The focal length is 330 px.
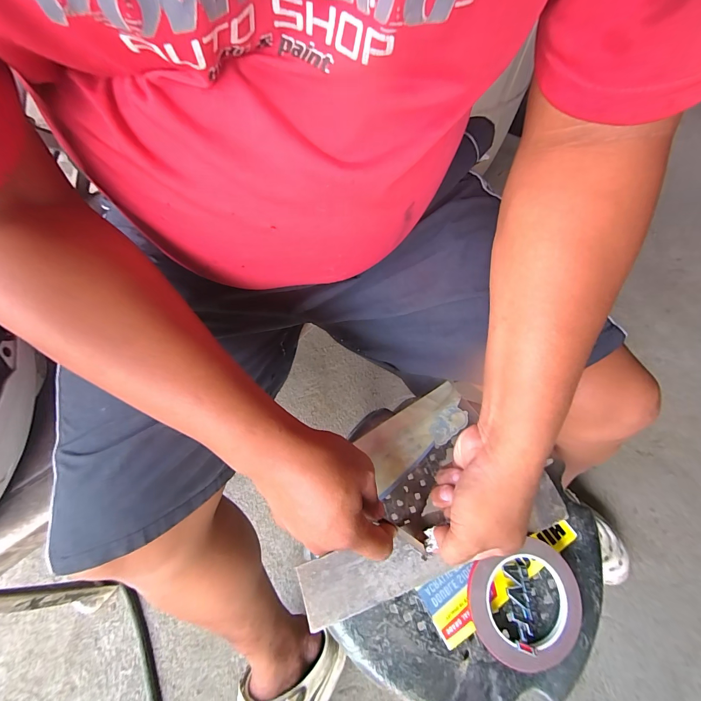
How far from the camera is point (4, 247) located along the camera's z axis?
0.188m

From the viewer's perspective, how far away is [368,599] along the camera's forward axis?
12.72 inches

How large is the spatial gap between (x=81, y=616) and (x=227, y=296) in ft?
2.535

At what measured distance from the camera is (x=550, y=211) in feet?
0.773

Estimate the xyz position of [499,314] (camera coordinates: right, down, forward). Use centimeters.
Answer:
(12.5, -3.0, 27.6)

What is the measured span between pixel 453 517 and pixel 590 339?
0.175 meters

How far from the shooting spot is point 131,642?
645 mm

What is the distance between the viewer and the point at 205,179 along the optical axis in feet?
0.696

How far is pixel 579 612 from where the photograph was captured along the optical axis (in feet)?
1.080

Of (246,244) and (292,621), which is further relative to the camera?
(292,621)

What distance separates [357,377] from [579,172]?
2.307ft

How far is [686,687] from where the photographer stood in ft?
2.108

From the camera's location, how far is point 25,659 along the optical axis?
628 mm

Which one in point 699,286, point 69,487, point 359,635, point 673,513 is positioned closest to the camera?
point 69,487

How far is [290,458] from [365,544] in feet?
0.322

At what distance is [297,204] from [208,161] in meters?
0.059

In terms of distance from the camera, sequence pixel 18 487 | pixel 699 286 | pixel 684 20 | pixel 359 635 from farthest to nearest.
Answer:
pixel 699 286 > pixel 18 487 > pixel 359 635 > pixel 684 20

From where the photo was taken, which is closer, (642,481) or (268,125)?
(268,125)

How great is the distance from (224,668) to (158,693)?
119mm

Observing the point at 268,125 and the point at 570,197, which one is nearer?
the point at 268,125

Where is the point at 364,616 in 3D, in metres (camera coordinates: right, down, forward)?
(0.014, 0.268, 0.333)

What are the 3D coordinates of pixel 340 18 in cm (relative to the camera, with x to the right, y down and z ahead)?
(-0.5, -17.0, 17.0)

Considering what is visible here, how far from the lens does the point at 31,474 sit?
0.388m
